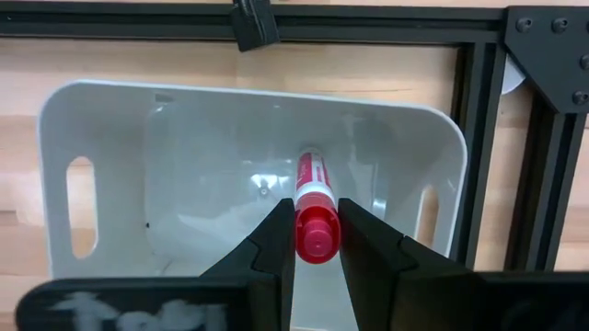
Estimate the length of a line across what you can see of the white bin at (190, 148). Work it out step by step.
Physical size: about 19.5 cm
Edges: (43, 179), (463, 173)
Apparent size = sqrt((463 - 43)^2 + (179 - 173)^2) = 420 px
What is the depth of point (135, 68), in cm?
21.0
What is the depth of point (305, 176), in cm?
13.4
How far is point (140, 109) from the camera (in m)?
0.200
